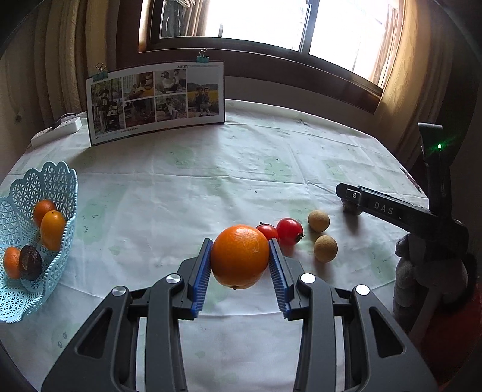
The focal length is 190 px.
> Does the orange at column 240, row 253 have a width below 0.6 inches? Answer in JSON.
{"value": false}
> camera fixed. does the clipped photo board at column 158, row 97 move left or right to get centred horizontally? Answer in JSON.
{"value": "right"}
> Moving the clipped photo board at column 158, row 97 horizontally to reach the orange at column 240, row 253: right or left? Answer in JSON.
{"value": "right"}
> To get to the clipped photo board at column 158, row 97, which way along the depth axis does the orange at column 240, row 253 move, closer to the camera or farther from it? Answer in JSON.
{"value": "farther"}
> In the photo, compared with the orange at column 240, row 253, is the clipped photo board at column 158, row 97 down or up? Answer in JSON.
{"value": "up"}
